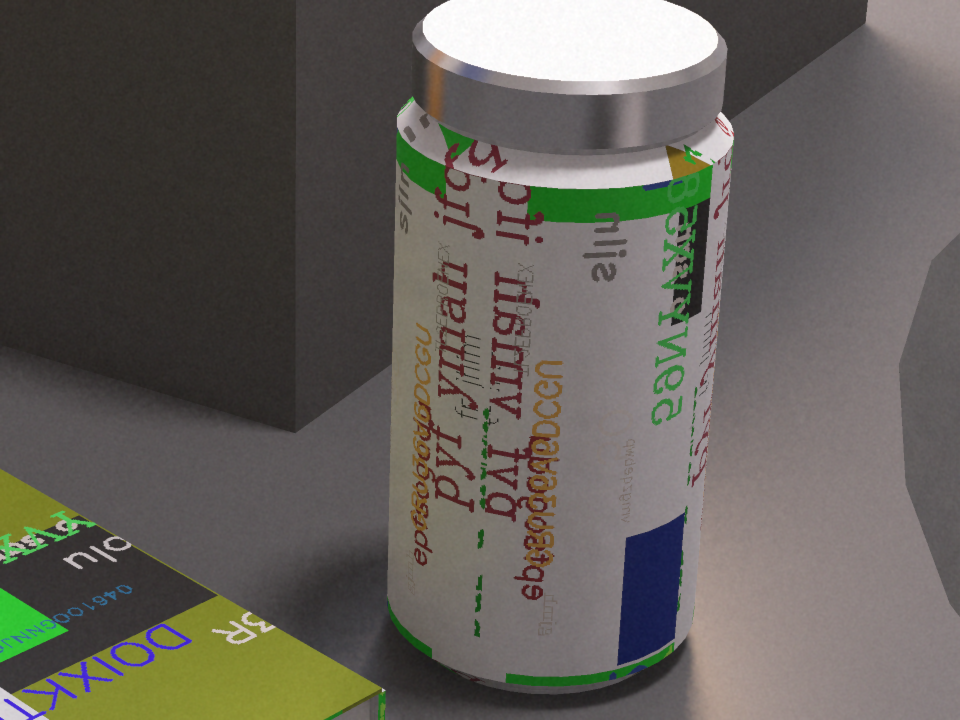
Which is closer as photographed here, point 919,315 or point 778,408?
point 919,315

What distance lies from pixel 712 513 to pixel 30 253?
19.4 centimetres

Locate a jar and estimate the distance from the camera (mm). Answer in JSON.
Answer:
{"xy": [554, 335], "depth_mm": 488}

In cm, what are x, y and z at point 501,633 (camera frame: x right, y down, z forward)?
(0.4, 5.7, 52.0)

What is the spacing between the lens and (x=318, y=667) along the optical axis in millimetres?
507

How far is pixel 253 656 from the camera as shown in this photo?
0.510 meters

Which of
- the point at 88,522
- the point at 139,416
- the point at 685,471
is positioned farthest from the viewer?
the point at 139,416

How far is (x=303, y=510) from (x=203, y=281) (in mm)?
70

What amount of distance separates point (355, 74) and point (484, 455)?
149 mm

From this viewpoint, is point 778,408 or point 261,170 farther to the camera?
point 778,408

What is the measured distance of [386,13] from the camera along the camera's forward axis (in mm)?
624

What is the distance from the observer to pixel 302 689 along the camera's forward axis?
500 millimetres

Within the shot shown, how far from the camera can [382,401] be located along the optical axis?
2.142 feet

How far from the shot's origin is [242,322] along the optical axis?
2.067 ft

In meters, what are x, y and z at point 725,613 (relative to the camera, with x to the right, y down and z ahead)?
(0.056, 0.057, 0.564)

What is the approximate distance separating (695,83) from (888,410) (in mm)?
202

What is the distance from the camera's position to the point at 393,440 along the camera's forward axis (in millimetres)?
529

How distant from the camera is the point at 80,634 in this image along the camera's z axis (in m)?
0.515
